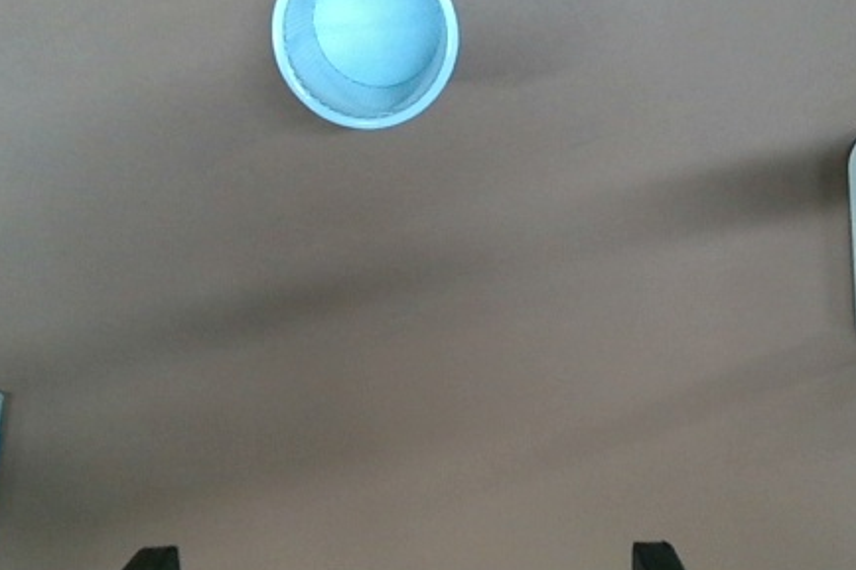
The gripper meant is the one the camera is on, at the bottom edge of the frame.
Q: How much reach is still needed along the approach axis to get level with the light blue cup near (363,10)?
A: 30.9cm
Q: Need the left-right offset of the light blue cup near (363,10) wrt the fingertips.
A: Left: 4.2cm
